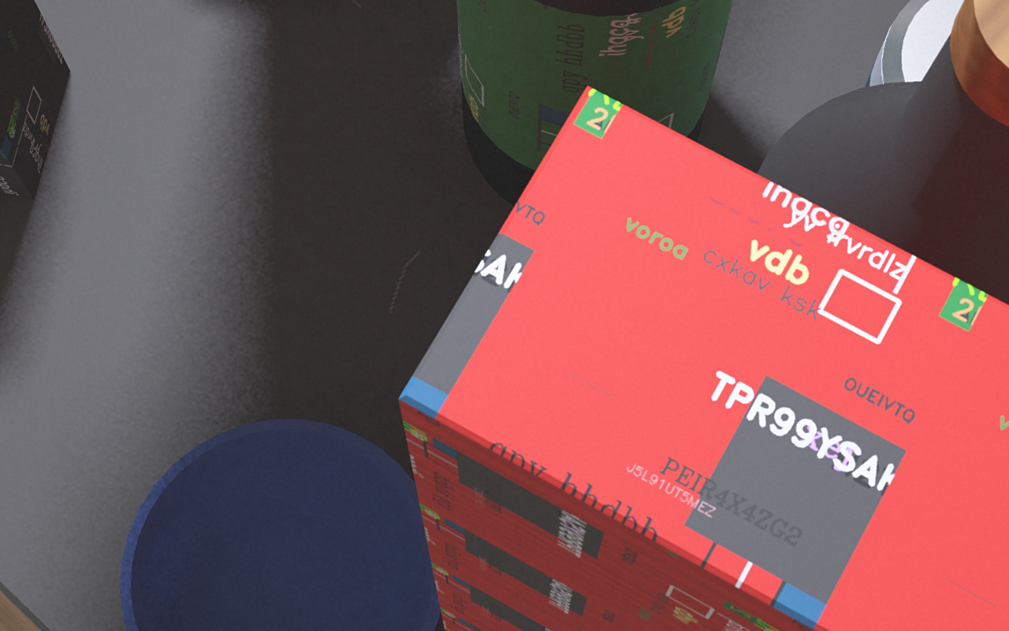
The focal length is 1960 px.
What's farther from the viewpoint: the spot at (404,392) or the spot at (118,286)? -> The spot at (118,286).
How much distance separates the camera from the spot at (597,477)? -> Approximately 258 millimetres.
How far is the spot at (162,447) away from the spot at (404,392)? -> Approximately 346 millimetres.
As seen in the photo, which lies farther from the camera: the spot at (162,447) or the spot at (784,323)? -> The spot at (162,447).
